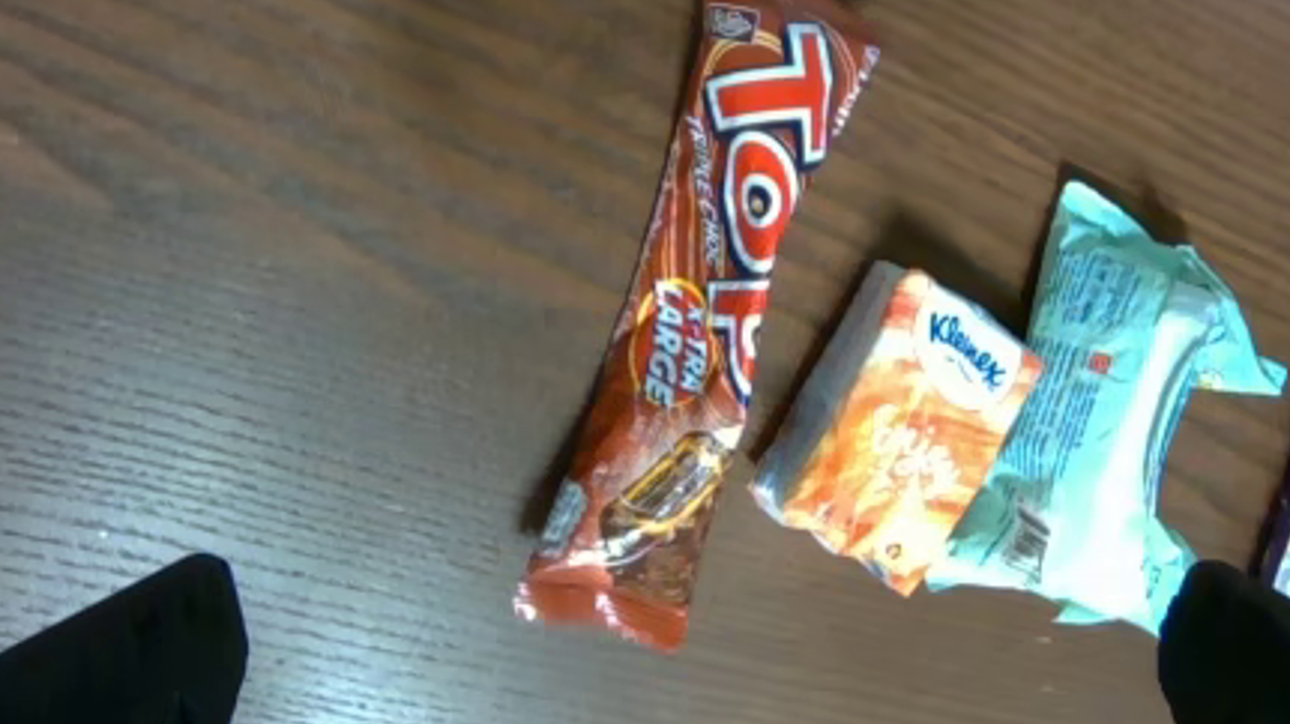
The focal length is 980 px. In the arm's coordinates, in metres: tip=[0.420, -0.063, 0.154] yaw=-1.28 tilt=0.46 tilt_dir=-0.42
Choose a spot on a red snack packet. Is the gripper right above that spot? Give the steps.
Red snack packet: pixel (785, 61)
Going straight down, the gripper lands at: (495, 339)
Error right in the image ≈ 0.063 m
Error up in the image ≈ 0.069 m
Image right, in the arm's axes = (cos(yaw), sin(yaw)) = (cos(-1.28), sin(-1.28)) = (0.287, -0.958)
Image up, in the arm's axes = (-sin(yaw), cos(yaw)) = (0.958, 0.287)
Move = error right × image right + error up × image up = 0.063 × (0.287, -0.958) + 0.069 × (0.958, 0.287) = (0.084, -0.041) m
New position = tip + move = (0.420, -0.063) + (0.084, -0.041) = (0.504, -0.104) m
Length of the move = √(0.084² + (-0.041)²) = 0.093 m
Lined up (within 0.02 m)? 0.093 ≥ 0.02, so no
